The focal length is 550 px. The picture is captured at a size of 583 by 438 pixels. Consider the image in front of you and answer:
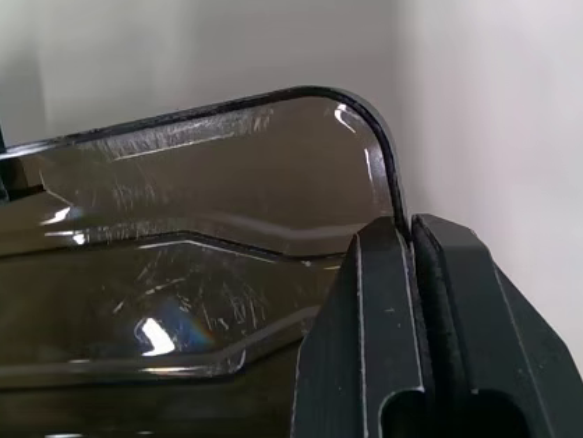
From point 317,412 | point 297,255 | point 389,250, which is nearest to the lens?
point 317,412

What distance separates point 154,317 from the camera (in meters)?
0.124

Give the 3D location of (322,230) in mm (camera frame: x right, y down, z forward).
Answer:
(6, 2, 109)

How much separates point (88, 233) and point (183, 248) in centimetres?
2.4

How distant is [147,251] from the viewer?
12.2 centimetres

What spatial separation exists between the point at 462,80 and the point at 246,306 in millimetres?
68

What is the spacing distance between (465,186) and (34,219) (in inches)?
3.82

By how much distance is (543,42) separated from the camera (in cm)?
11.4

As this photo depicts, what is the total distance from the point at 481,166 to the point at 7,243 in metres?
0.109

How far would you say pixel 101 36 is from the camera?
0.147 meters

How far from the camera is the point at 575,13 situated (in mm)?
112

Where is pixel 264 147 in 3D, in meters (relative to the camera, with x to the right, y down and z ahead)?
(-0.005, -0.014, 0.110)

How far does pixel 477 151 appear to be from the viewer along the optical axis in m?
0.118

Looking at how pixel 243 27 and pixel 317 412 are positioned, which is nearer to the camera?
pixel 317 412

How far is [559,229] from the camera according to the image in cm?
11.3

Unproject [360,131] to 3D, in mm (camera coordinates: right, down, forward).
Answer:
(14, -17, 109)

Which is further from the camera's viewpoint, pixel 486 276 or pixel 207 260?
pixel 207 260

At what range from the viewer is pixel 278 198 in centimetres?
11.0

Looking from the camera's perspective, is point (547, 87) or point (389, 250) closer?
point (389, 250)

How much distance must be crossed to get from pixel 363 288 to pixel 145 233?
0.210 ft

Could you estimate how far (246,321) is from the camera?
0.116 meters

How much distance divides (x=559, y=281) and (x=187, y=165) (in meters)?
0.082

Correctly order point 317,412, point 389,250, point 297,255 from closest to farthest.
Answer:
point 317,412, point 389,250, point 297,255
